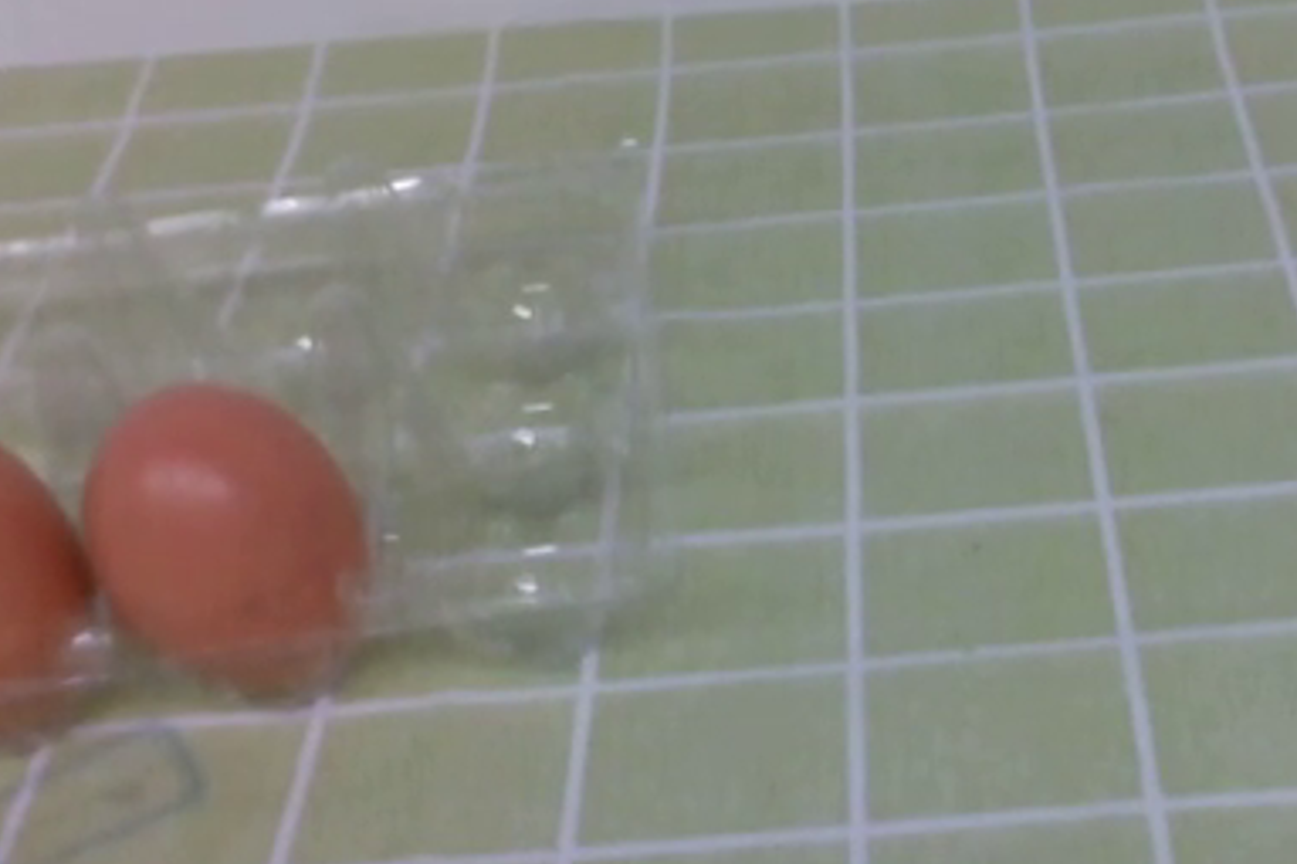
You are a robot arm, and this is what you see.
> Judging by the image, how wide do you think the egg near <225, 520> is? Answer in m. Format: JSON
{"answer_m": 0.048}
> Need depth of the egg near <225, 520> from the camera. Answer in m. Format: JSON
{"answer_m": 0.336}
